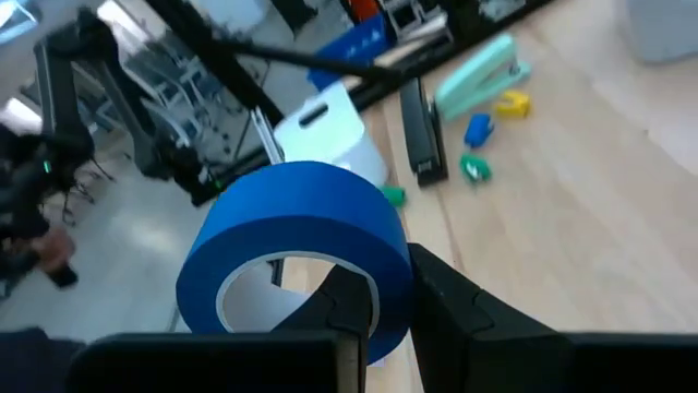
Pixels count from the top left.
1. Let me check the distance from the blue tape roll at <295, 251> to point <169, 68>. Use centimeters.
Around 426.3 cm
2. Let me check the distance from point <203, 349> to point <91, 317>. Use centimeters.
Around 356.4 cm
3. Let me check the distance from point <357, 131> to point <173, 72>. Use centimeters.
Around 391.5 cm
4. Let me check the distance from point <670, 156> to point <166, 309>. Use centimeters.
Around 255.4 cm
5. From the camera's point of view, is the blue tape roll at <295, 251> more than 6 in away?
Nope
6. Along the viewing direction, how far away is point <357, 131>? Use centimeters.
Around 43.6 cm
